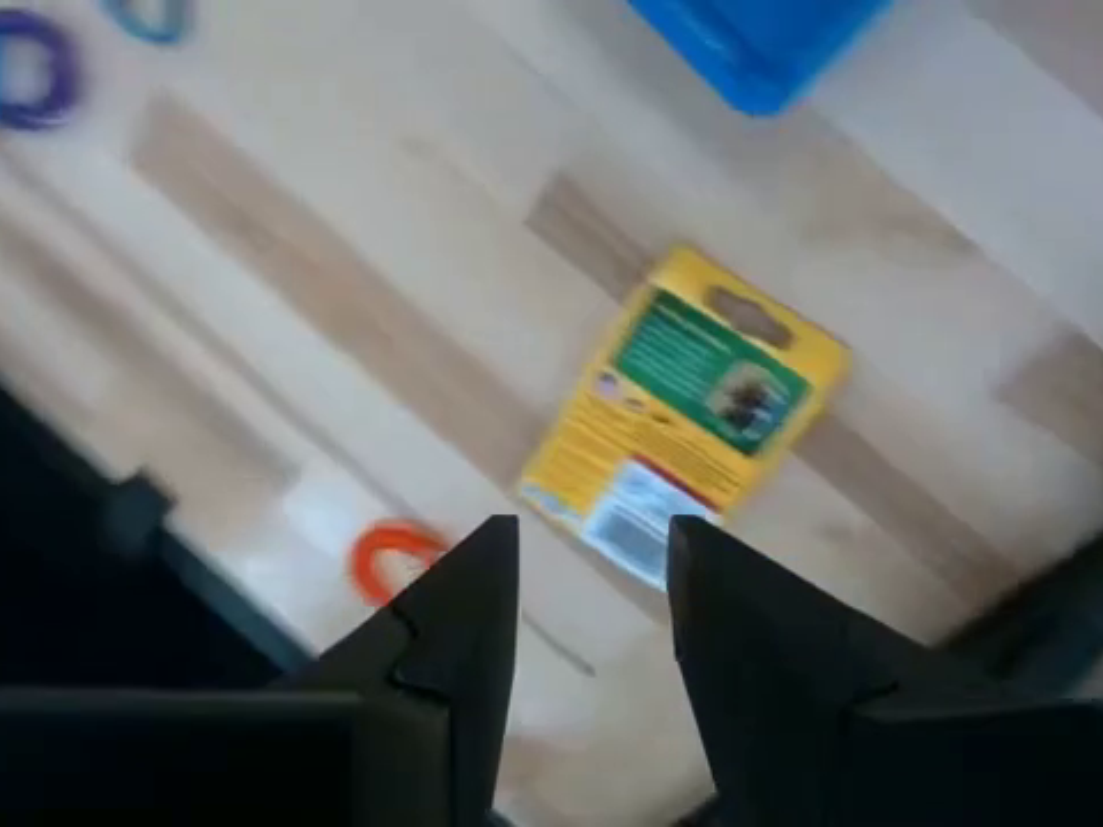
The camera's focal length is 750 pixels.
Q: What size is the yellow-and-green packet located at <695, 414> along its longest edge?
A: 114 mm
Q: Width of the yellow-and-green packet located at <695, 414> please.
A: 75 mm
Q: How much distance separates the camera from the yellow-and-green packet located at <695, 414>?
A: 263 mm
